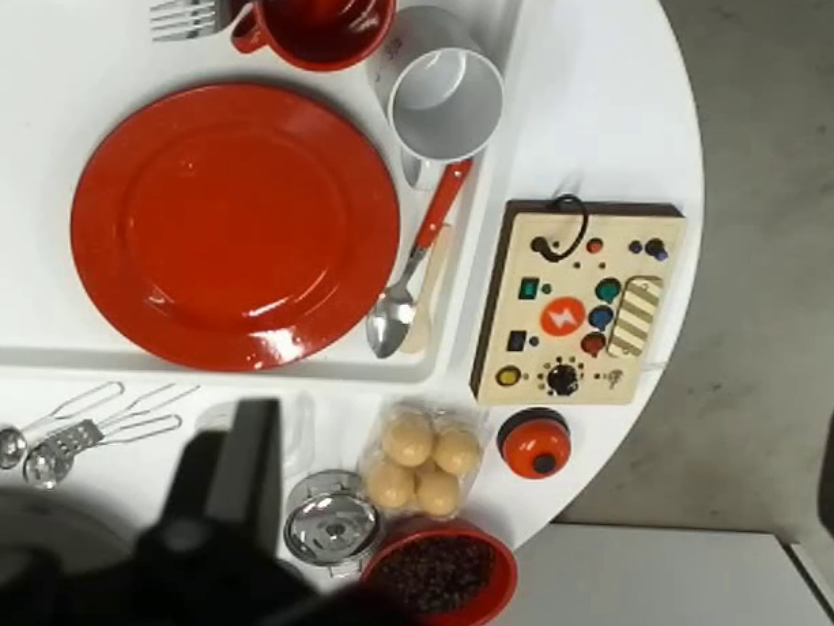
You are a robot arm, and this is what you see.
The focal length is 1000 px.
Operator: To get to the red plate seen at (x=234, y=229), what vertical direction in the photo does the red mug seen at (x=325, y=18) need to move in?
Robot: Down.
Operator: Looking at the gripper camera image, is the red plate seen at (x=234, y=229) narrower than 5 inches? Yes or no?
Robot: No.
